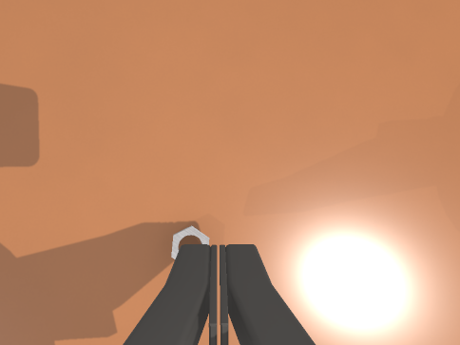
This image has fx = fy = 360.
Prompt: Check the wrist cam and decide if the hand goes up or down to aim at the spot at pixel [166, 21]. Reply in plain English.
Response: It's up.

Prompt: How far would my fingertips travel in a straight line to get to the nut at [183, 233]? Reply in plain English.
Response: About 24 millimeters.

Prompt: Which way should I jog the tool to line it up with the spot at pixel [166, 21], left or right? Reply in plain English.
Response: Should be left.

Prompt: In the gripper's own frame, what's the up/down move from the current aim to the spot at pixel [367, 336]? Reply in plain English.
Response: Just 44 millimeters down.

